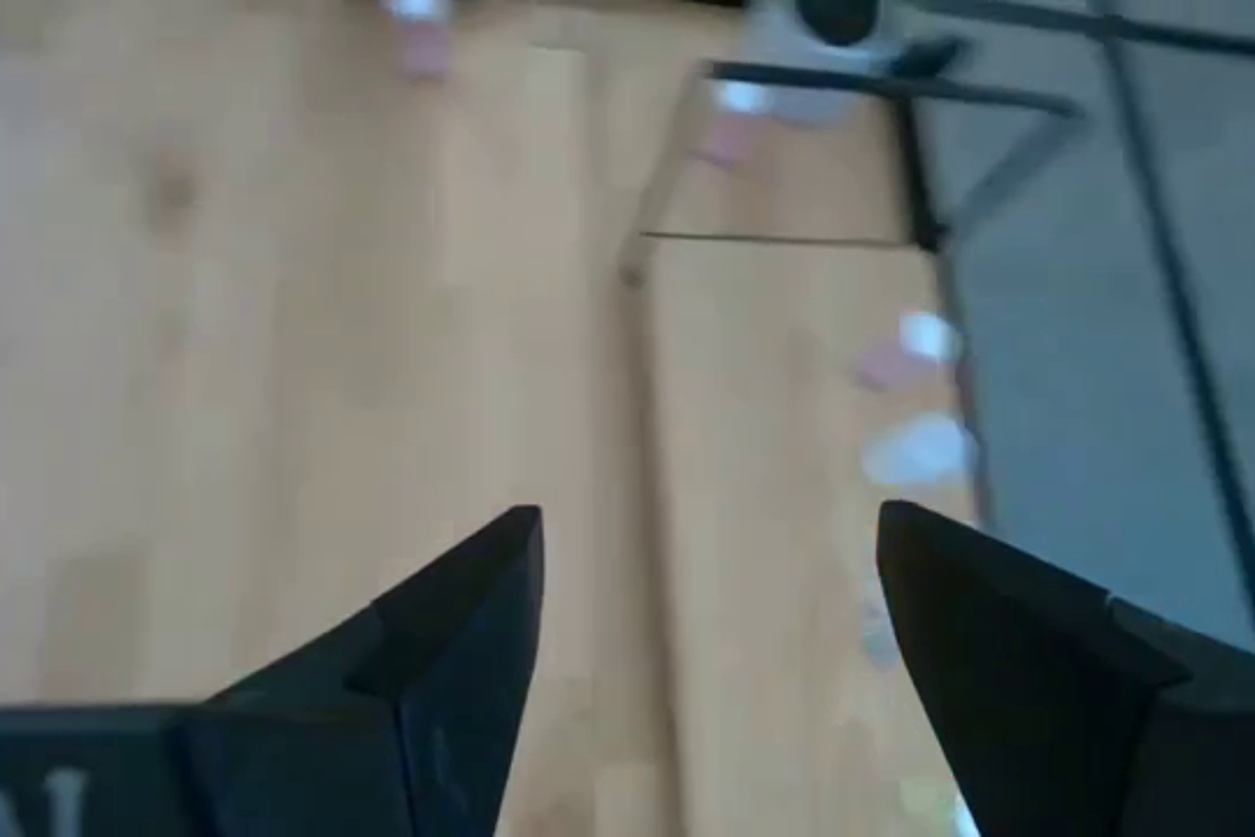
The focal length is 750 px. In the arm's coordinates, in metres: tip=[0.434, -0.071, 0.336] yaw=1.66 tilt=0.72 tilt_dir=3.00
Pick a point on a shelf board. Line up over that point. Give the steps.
Shelf board: at (779, 466)
Where the gripper would land: (529, 641)
Error right in the picture ≈ 0.137 m
Error up in the picture ≈ 0.098 m
Picture right, in the arm's axes = (cos(yaw), sin(yaw)) = (cos(1.66), sin(1.66)) = (-0.089, 0.996)
Picture up, in the arm's axes = (-sin(yaw), cos(yaw)) = (-0.996, -0.089)
Move = error right × picture right + error up × picture up = 0.137 × (-0.089, 0.996) + 0.098 × (-0.996, -0.089) = (-0.110, 0.128) m
Target = tip + move = (0.434, -0.071) + (-0.110, 0.128) = (0.324, 0.057) m
Distance to move = √((-0.110)² + 0.128²) = 0.169 m
Already lined up (within 0.02 m)? 0.169 ≥ 0.02, so no
